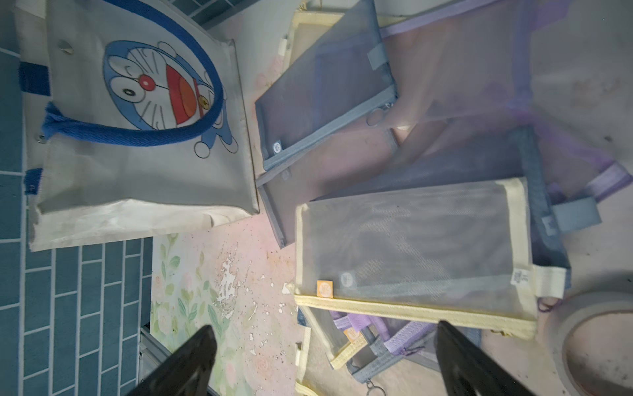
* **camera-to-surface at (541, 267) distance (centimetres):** 16.4
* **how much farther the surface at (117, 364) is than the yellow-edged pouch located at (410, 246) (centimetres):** 38.0
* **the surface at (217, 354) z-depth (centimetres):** 44.5
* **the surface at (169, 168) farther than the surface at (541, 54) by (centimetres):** 8.9
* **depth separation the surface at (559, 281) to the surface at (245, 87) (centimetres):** 24.3
